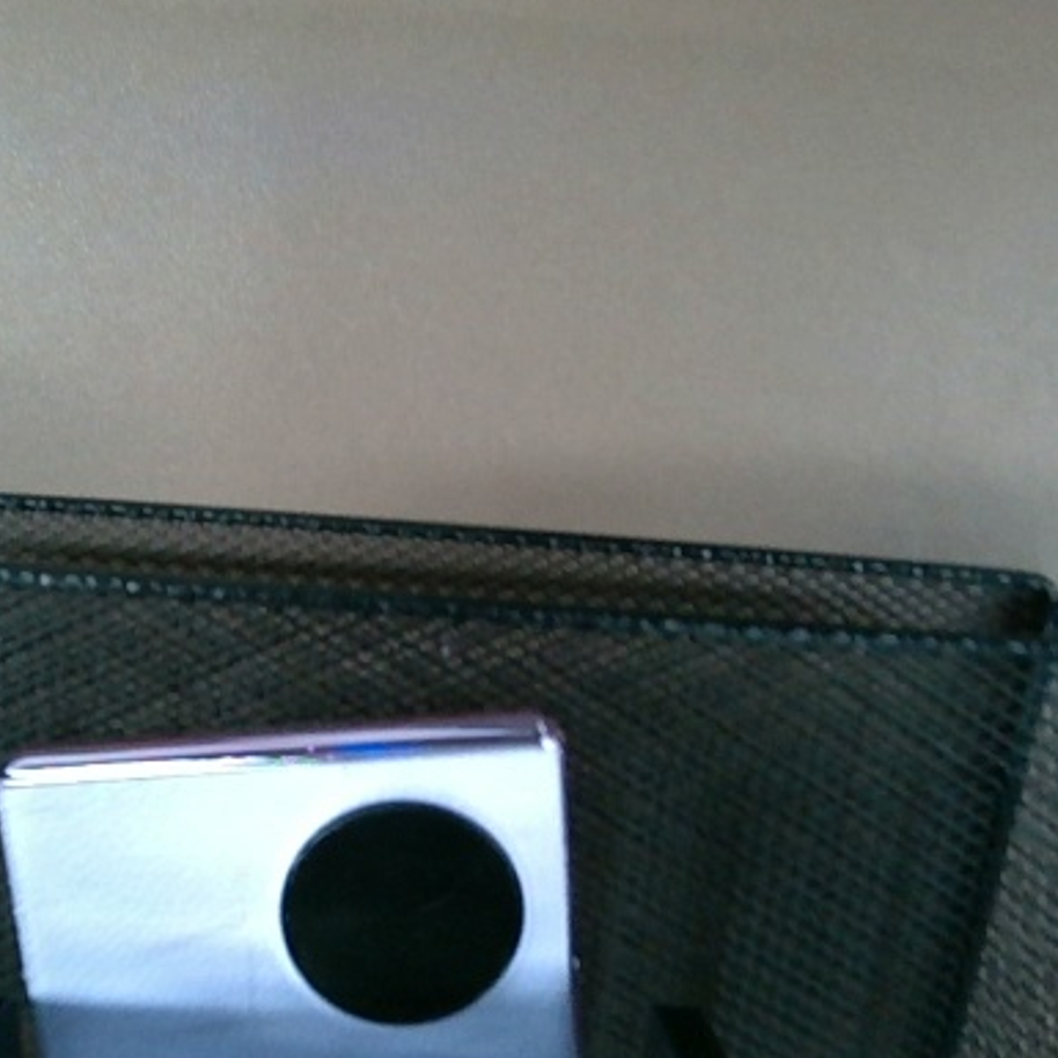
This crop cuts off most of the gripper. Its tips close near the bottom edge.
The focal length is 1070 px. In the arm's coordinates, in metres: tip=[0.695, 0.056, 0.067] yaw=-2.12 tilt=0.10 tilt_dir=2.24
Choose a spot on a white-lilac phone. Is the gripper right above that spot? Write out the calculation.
White-lilac phone: at (295, 1040)
Spot straight below the gripper: (343, 1031)
Offset right in the picture ≈ -0.005 m
Offset up in the picture ≈ 0.010 m
Picture right, in the arm's axes = (cos(yaw), sin(yaw)) = (cos(-2.12), sin(-2.12)) = (-0.522, -0.853)
Picture up, in the arm's axes = (-sin(yaw), cos(yaw)) = (0.853, -0.522)
Move = offset right × picture right + offset up × picture up = -0.005 × (-0.522, -0.853) + 0.010 × (0.853, -0.522) = (0.011, -0.001) m
Goal = tip + move = (0.695, 0.056) + (0.011, -0.001) = (0.706, 0.055) m
Distance to move = √(0.011² + (-0.001)²) = 0.011 m
Lined up (within 0.02 m)? 0.011 < 0.02, so yes
